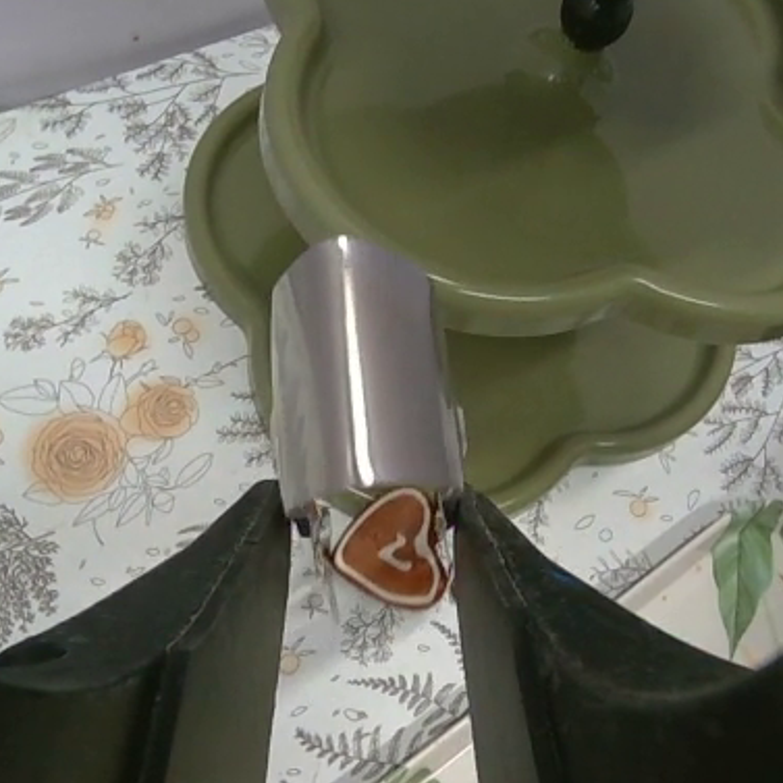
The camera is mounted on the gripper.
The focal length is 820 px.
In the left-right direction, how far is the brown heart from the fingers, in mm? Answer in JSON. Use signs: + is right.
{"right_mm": 2}

